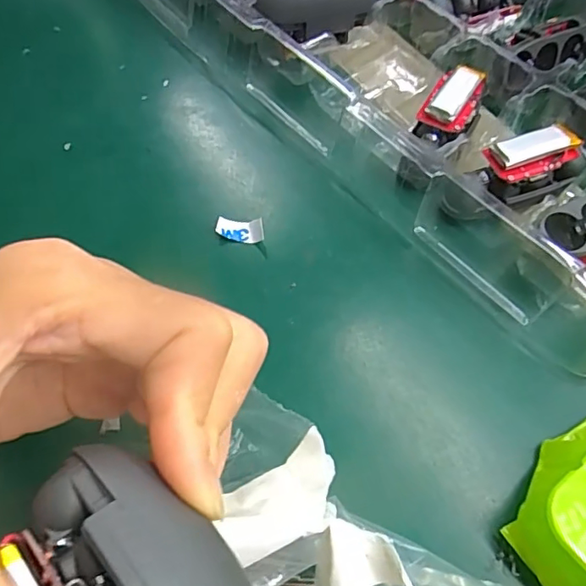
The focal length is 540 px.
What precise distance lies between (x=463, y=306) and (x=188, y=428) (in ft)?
0.469

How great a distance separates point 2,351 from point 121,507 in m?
0.044

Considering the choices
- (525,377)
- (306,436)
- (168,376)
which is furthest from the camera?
(525,377)

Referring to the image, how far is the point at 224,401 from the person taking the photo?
14.1 cm

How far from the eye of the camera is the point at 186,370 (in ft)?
0.407

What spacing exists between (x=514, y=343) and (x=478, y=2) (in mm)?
180

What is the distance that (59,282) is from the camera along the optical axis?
0.125 meters

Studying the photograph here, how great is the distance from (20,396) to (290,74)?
0.672 ft

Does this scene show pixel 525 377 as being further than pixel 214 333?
Yes

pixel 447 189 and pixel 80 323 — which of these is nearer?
pixel 80 323

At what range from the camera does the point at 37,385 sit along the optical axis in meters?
0.163

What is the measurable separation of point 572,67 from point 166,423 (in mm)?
236

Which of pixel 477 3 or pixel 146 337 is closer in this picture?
pixel 146 337

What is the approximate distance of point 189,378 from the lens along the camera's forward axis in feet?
0.408

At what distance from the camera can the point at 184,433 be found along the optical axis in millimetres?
122

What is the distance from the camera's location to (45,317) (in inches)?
4.82

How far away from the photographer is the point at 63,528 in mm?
119

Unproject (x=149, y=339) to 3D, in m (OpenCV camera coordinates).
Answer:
(-0.033, 0.011, 0.124)

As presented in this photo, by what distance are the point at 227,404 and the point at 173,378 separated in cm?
2.3

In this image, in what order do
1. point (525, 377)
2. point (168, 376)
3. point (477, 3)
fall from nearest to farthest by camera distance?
point (168, 376)
point (525, 377)
point (477, 3)

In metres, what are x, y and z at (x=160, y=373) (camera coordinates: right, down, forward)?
(-0.030, 0.018, 0.124)

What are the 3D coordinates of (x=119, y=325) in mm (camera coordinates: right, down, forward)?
(-40, 7, 124)

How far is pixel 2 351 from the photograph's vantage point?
12.1cm
